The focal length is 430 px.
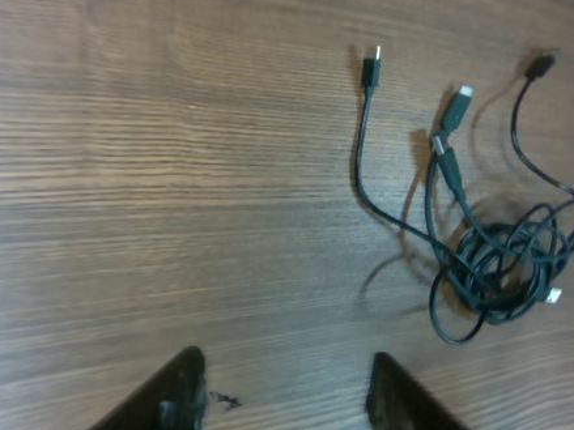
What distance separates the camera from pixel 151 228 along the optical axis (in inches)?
8.52

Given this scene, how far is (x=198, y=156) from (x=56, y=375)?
0.13 metres

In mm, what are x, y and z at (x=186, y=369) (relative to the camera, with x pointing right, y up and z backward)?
(-19, -29, -79)

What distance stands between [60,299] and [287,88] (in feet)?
0.52

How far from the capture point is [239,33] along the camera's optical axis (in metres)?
0.22

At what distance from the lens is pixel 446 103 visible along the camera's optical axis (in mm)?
290

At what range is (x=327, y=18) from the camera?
24.4cm

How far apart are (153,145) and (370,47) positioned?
14.3cm

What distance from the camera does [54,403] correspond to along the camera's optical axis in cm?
20.7

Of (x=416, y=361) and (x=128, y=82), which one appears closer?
(x=128, y=82)

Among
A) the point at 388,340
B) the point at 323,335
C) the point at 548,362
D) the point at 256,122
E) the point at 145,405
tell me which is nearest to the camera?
the point at 145,405

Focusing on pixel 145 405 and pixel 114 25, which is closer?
pixel 145 405

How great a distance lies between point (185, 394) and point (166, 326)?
0.523 ft

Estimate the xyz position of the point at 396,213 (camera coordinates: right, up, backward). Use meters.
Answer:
(0.073, 0.001, -0.283)

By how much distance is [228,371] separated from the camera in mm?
245

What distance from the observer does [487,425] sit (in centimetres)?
35.6

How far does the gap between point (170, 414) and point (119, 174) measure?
6.31 inches

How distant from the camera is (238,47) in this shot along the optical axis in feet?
0.73

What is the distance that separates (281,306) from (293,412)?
0.07 m

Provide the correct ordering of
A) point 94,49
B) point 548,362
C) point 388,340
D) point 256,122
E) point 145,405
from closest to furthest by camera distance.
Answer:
point 145,405
point 94,49
point 256,122
point 388,340
point 548,362

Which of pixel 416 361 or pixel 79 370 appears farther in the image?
pixel 416 361

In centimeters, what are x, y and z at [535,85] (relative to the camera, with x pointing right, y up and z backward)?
(19.3, 10.1, -32.6)

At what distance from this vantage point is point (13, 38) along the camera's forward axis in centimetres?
18.2
